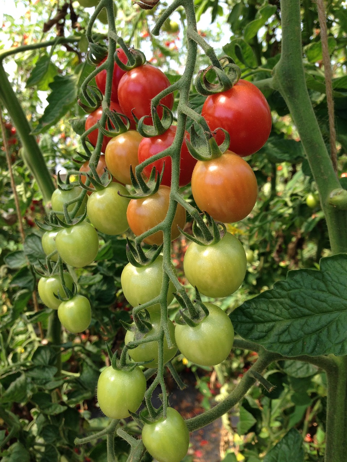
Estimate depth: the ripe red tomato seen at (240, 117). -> 23.1cm
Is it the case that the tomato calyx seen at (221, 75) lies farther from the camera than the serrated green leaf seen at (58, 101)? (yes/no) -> no
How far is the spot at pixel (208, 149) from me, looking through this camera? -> 21.5cm
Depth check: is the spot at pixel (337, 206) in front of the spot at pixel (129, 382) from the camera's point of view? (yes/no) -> no
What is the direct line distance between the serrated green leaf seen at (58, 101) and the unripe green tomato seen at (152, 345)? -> 22.3cm
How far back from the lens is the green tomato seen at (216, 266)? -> 21.1cm
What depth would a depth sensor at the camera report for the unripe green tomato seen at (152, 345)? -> 22.6cm
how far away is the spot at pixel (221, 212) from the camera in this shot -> 21.8cm
